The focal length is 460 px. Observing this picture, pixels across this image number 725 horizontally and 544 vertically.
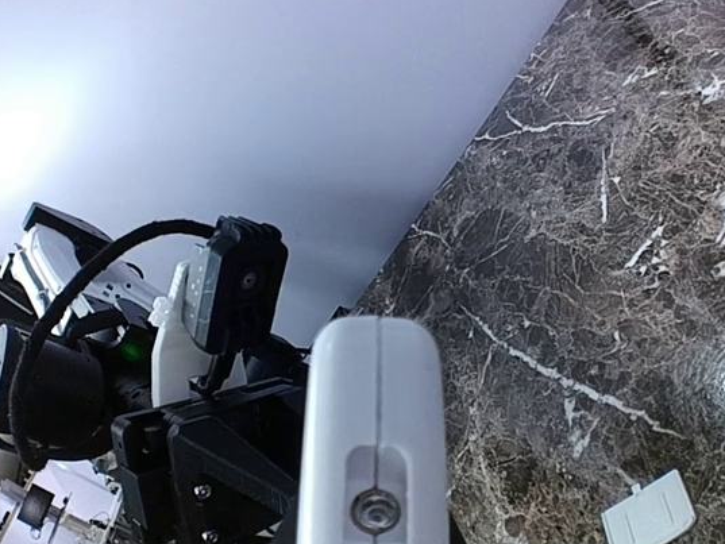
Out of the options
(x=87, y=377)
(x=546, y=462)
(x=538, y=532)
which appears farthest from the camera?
(x=546, y=462)

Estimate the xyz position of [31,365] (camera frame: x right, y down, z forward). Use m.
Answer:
(-0.152, 0.044, 0.174)

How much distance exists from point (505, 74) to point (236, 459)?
0.69m

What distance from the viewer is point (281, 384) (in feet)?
0.73

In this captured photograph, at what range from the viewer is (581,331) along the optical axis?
296 mm

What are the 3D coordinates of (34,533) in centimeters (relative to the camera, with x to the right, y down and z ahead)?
(-229.7, 186.2, 232.9)

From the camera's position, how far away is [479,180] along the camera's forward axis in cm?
56.2

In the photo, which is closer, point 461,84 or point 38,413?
point 38,413

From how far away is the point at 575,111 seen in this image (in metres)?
0.44

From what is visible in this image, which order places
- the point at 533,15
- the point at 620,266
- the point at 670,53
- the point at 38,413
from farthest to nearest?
1. the point at 533,15
2. the point at 670,53
3. the point at 620,266
4. the point at 38,413

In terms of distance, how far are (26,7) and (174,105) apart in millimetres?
336

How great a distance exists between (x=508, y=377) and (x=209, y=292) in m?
0.25

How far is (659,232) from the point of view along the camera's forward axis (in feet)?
0.88

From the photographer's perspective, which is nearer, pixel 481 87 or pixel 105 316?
pixel 105 316

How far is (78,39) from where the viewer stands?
1.864ft

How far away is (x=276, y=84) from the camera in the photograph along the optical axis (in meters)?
0.64

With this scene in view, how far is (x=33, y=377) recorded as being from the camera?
17.8 cm

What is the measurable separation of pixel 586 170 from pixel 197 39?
56.0cm

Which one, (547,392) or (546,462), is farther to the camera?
(547,392)

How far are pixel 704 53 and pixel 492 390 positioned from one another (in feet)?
1.11

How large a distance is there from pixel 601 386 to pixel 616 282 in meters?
0.08

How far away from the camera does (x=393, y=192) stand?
71.2 centimetres

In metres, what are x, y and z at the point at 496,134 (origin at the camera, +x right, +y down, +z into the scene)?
(0.181, -0.185, 0.589)
